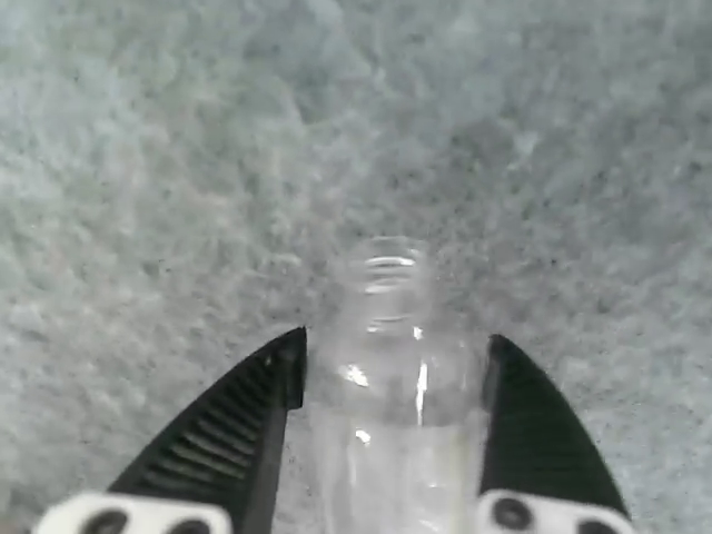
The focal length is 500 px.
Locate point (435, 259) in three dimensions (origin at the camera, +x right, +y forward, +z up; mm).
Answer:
(18, 130, 2)

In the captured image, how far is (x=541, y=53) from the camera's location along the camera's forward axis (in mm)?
108

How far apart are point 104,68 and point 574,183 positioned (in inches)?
4.41

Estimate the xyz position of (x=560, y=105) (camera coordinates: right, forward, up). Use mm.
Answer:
(43, 112, 36)

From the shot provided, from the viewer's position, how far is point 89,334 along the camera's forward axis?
5.78 inches

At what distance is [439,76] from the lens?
11.1cm

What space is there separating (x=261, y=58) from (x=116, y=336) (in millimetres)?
90

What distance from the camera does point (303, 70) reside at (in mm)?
112

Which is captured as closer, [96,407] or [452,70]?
[452,70]

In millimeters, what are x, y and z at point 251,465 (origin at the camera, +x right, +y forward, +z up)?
(-20, 89, -35)

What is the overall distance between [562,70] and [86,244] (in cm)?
12.5

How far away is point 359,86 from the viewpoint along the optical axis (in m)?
0.113

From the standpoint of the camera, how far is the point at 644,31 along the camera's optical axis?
10.5 cm

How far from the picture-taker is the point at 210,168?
12.3cm

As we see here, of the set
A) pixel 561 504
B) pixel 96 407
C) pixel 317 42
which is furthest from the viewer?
pixel 96 407

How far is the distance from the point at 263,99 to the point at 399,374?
0.254 feet

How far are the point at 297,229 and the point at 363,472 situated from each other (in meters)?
0.078

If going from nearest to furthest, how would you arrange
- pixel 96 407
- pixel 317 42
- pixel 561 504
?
pixel 561 504 → pixel 317 42 → pixel 96 407

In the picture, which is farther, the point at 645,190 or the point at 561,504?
the point at 645,190

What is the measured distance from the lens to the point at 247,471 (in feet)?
0.286

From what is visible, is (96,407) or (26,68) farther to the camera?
(96,407)

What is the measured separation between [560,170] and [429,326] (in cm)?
5.0

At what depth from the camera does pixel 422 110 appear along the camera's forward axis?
0.374 ft
